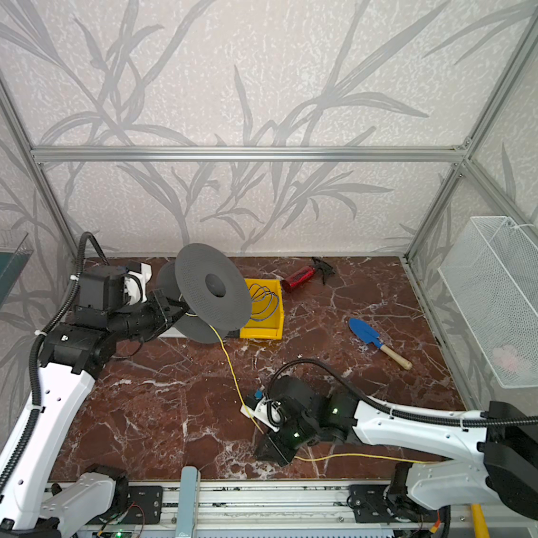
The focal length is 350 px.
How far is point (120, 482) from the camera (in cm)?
66.7
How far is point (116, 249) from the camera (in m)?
1.27
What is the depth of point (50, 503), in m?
0.51
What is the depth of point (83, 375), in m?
0.46
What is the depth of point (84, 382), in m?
0.47
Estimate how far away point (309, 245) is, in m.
1.26
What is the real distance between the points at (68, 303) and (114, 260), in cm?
73.9
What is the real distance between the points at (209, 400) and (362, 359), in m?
0.44
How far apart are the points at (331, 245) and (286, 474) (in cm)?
77.5
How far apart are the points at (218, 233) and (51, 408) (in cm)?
86.6
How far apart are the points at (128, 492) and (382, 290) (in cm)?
92.5
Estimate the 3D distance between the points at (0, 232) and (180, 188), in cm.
49.5
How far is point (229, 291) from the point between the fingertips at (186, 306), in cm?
9.6
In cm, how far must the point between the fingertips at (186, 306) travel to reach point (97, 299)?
22.1
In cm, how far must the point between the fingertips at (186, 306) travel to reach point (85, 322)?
22.2
